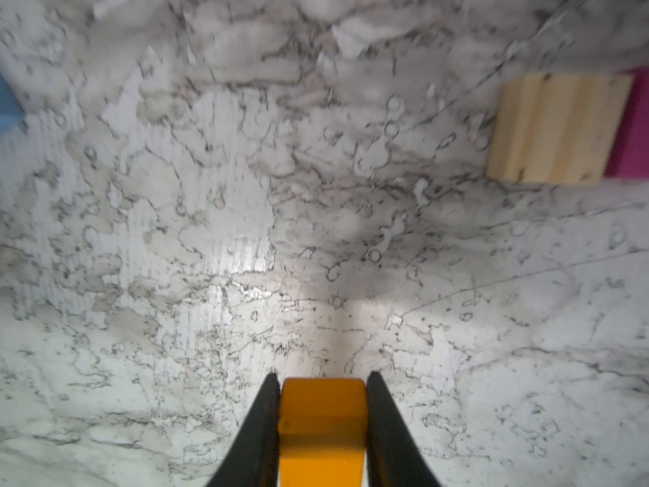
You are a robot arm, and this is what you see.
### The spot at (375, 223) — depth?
About 11.1 centimetres from the camera.

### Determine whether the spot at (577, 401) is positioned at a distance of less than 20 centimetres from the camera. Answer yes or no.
yes

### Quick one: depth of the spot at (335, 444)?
Around 8.4 centimetres.

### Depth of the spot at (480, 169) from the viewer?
About 10.1 centimetres.

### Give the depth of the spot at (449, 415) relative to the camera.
It's about 13.8 centimetres away.

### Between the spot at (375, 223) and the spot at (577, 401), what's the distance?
Roughly 12.5 centimetres.

